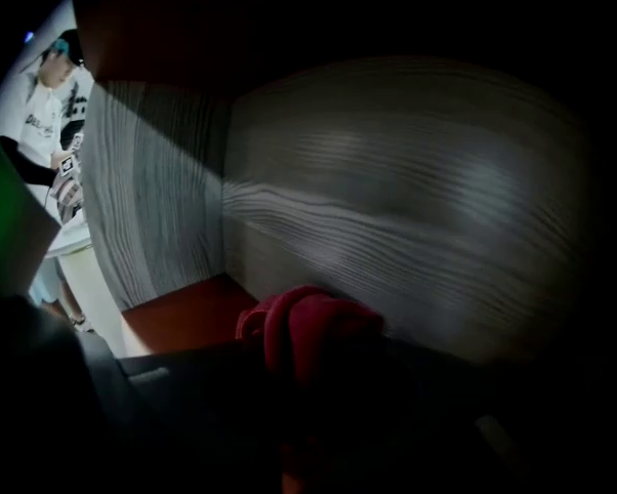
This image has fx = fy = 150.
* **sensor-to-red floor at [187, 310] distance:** 12 centimeters.
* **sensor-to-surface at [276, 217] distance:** 11 centimeters.
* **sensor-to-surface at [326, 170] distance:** 8 centimeters.
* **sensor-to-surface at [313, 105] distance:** 7 centimeters.
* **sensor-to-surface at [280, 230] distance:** 11 centimeters.
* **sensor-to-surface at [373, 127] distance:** 6 centimeters.
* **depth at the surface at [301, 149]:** 8 centimeters.
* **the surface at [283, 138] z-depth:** 9 centimeters.
